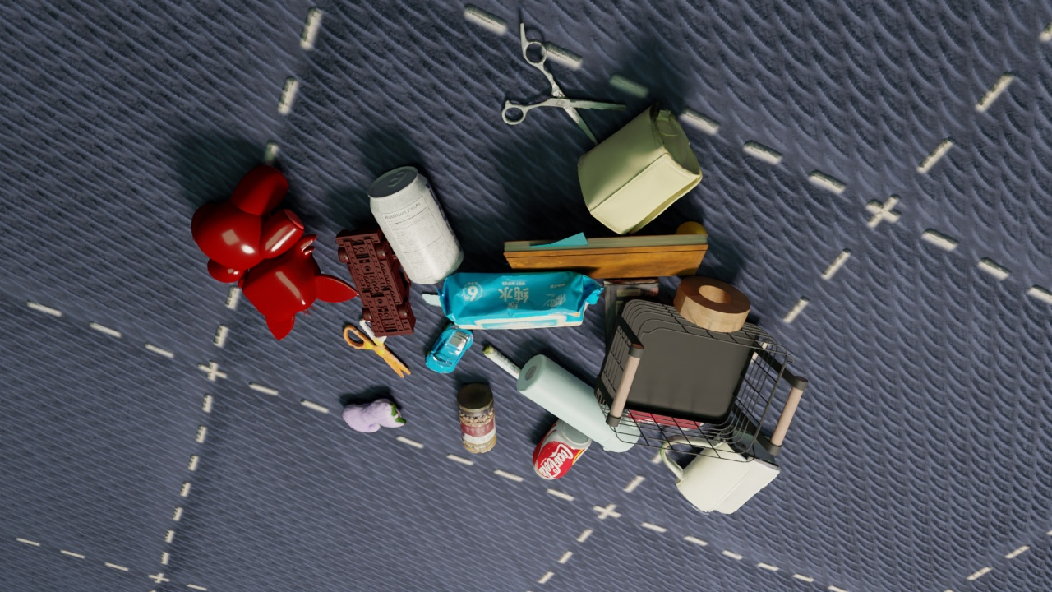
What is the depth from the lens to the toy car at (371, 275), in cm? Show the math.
Edge pixels: (357, 229), (400, 335)
Actual size parallel to the image plane ≈ 15.3 cm
Size in the image = sqrt((400 - 357)^2 + (335 - 229)^2) = 114 px
Focal length ≈ 750 px
Depth = focal length * actual size / size in the image = 750 * 15.3 / 114 = 100.7 cm
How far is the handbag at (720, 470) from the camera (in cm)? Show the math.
Edge pixels: (662, 460), (779, 471)
Actual size parallel to the image plane ≈ 18.9 cm
Size in the image = sqrt((779 - 662)^2 + (471 - 460)^2) = 118 px
Depth = focal length * actual size / size in the image = 750 * 18.9 / 118 = 120.1 cm
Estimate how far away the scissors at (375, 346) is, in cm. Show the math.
Edge pixels: (346, 324), (406, 376)
Actual size parallel to the image plane ≈ 11.8 cm
Size in the image = sqrt((406 - 346)^2 + (376 - 324)^2) = 79 px
Depth = focal length * actual size / size in the image = 750 * 11.8 / 79 = 112.0 cm
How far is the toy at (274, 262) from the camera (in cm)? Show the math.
Edge pixels: (257, 166), (342, 302)
Actual size parallel to the image plane ≈ 20.6 cm
Size in the image = sqrt((342 - 257)^2 + (302 - 166)^2) = 160 px
Depth = focal length * actual size / size in the image = 750 * 20.6 / 160 = 96.6 cm
